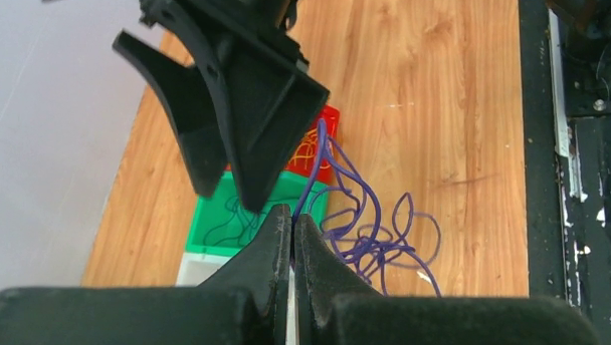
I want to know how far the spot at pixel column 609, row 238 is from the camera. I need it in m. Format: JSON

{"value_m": 0.485}

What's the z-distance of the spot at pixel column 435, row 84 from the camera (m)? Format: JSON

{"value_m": 0.644}

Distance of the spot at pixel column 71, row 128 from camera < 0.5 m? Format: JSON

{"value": false}

